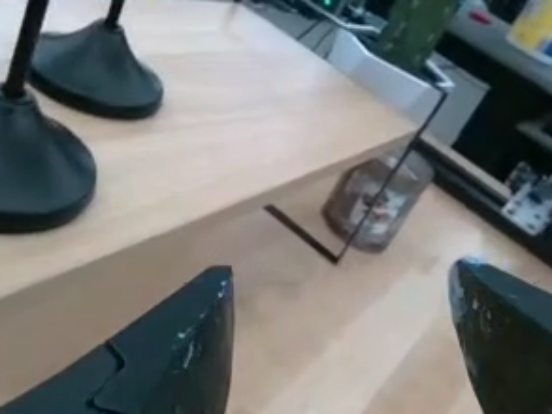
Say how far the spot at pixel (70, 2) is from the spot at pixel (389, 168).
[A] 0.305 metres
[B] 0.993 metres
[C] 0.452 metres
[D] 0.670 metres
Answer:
A
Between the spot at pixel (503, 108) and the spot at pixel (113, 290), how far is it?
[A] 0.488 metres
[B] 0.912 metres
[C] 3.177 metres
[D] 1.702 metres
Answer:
B
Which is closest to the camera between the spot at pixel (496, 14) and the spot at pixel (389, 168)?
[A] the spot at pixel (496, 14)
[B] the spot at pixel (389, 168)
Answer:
B
